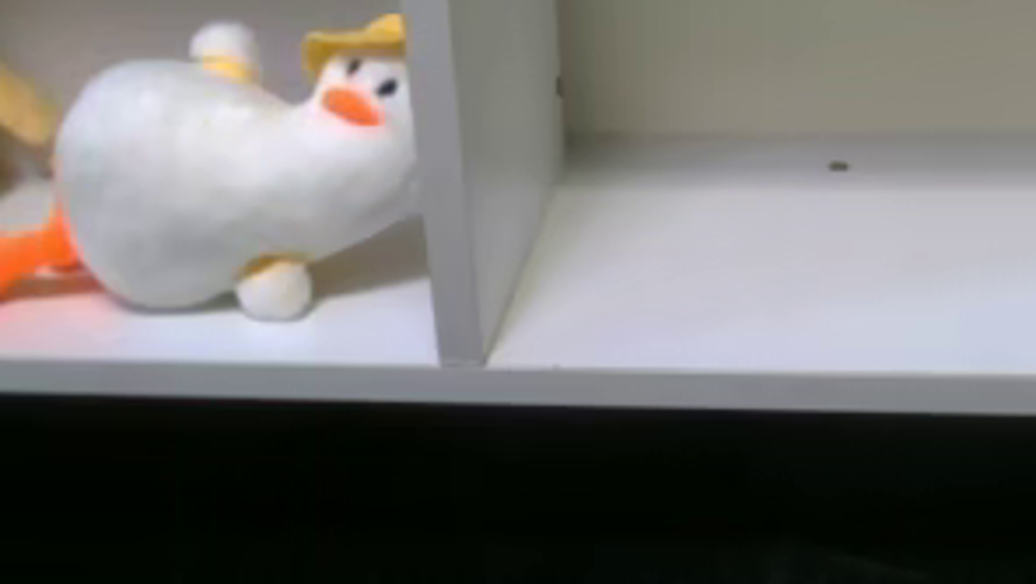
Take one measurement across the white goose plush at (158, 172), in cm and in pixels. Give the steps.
Physical size ≈ 7.4 cm
Edge pixels: (152, 61), (166, 305)
Apparent size = √((166 - 152)² + (305 - 61)²) = 244 px
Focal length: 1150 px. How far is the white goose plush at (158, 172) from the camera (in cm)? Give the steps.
Depth = focal length · physical size / apparent size = 1150 · 7.4 / 244 = 34.9 cm
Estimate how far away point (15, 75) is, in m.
0.47
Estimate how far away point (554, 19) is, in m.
0.45
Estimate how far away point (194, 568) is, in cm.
38.7
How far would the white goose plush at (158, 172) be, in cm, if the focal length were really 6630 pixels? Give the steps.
Depth = focal length · physical size / apparent size = 6630 · 7.4 / 244 = 201.1 cm
